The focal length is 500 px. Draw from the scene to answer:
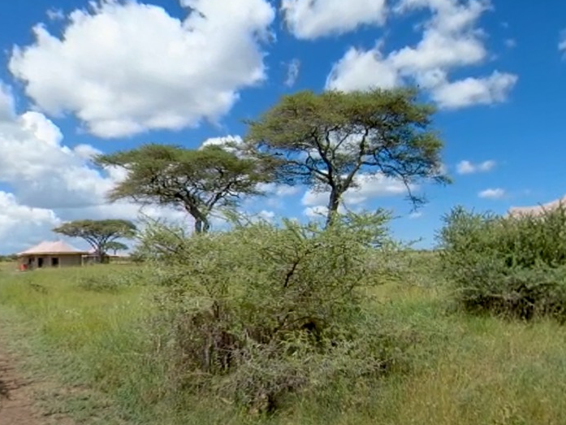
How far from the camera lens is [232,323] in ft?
16.8

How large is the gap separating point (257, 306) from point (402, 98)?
1660 cm

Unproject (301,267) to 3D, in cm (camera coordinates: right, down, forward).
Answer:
(19, 57, 515)

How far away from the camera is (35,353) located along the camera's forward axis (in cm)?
729

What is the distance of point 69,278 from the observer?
21198 mm

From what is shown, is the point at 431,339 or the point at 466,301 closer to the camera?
the point at 431,339

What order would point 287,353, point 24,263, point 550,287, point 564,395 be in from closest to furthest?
point 564,395
point 287,353
point 550,287
point 24,263

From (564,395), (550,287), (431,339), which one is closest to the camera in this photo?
(564,395)

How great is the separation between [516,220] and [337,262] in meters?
6.04

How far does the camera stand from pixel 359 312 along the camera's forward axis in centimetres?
543

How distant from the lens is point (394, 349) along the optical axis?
5.28m

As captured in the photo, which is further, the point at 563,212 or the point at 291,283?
the point at 563,212

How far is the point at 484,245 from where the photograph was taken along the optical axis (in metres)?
9.62

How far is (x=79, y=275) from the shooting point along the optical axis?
67.5 feet

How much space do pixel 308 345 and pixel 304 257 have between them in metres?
0.90

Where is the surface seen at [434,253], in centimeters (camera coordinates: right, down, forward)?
(286, 77, 953)

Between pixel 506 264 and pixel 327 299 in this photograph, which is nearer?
pixel 327 299

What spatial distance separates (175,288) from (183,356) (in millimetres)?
732

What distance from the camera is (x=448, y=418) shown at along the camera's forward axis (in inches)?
139

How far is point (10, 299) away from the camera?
14334 millimetres

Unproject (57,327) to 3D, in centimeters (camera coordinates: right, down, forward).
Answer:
(-406, 206, 869)

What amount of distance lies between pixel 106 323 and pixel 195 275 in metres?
3.85

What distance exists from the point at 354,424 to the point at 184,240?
2.87m
